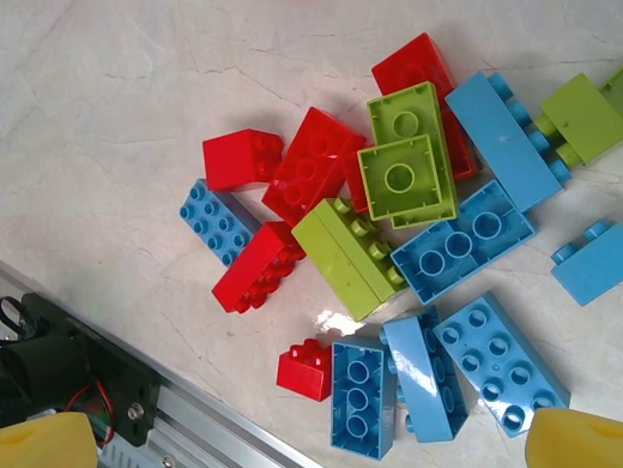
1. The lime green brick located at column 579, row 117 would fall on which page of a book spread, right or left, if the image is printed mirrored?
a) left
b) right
a
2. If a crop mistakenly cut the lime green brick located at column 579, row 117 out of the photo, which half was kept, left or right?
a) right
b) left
b
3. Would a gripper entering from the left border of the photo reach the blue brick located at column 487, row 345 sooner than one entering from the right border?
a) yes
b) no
b
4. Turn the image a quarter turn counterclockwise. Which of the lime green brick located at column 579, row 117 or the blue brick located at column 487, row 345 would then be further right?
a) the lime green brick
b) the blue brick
b
